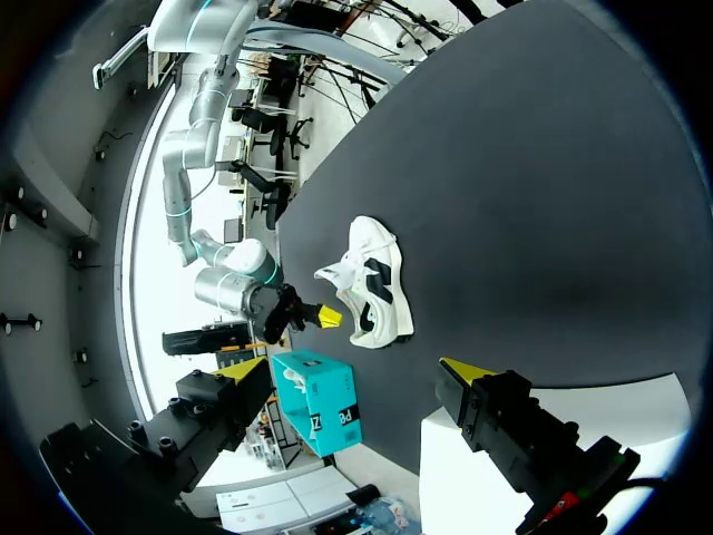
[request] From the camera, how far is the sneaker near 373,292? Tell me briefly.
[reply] Measured from the camera, the sneaker near 373,292 is 44.0 cm away.
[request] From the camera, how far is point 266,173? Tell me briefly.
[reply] Measured from the camera, point 266,173 is 333.2 cm away.
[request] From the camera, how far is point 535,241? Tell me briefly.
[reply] Measured from the camera, point 535,241 is 25.5 cm away.
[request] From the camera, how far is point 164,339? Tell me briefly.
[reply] Measured from the camera, point 164,339 is 176.7 cm away.
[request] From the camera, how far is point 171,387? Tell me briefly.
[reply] Measured from the camera, point 171,387 is 231.5 cm away.
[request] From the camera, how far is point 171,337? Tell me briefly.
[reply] Measured from the camera, point 171,337 is 182.9 cm away.
